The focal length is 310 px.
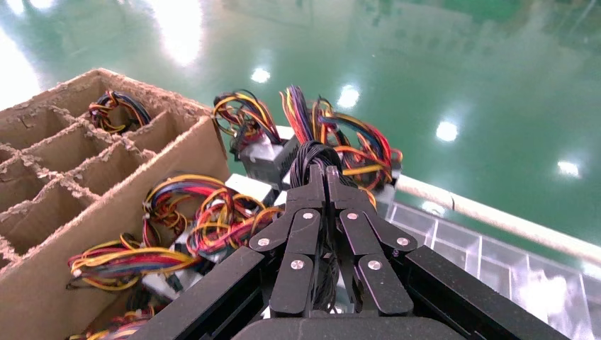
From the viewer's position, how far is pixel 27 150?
0.424 meters

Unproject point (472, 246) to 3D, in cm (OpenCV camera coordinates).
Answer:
(30.6, 13.2, 55.4)

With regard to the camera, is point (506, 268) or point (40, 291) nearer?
point (40, 291)

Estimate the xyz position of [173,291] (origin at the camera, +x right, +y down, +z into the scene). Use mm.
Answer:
(-136, 125, 326)

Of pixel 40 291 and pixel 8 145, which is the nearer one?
pixel 40 291

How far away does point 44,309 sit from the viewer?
332 millimetres

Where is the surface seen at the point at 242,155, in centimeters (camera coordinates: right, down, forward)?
(-9.3, -2.8, 48.1)

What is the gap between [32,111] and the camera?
47.9cm

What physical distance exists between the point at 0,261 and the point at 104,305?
0.126 metres

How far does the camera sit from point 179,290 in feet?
1.072

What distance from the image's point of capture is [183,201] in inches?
16.80

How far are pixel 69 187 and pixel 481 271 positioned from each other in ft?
2.106

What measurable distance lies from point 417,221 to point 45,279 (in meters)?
0.550

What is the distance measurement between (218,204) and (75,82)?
378 millimetres

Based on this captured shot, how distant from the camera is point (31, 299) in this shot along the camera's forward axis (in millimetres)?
317

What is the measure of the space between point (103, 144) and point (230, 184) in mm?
223

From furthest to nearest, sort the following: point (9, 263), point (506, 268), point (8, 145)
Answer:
point (506, 268) > point (8, 145) > point (9, 263)

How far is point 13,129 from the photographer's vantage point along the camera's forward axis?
0.463 meters

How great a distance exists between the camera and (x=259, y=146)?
1.600 ft

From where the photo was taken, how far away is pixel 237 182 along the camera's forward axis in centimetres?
43.4

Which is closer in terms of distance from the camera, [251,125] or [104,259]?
[104,259]

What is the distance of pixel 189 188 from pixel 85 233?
0.403ft

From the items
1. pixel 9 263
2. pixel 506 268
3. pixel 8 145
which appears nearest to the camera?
pixel 9 263
